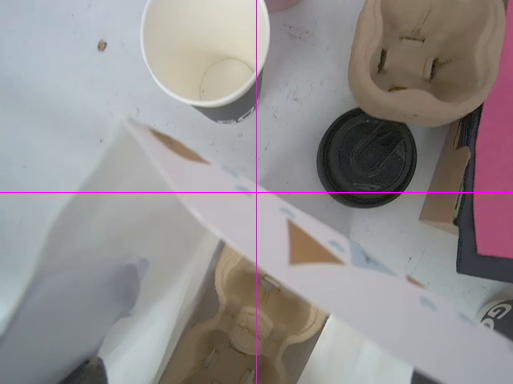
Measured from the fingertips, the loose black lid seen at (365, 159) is 23.1 centimeters away.
